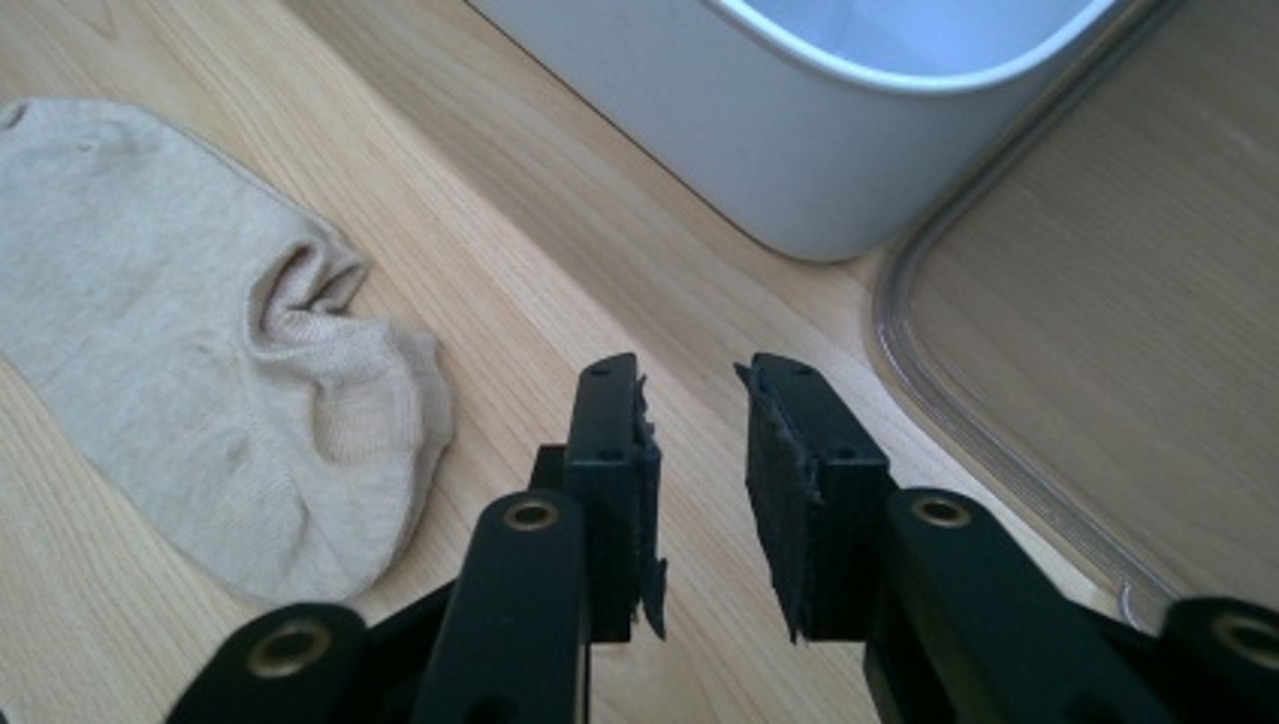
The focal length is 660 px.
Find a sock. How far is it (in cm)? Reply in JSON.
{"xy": [194, 348], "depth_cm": 18.6}
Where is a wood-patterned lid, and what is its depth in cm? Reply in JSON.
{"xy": [1114, 303], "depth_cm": 18.3}
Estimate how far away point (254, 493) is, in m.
0.17
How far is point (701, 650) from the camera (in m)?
0.16
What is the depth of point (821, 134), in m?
0.13
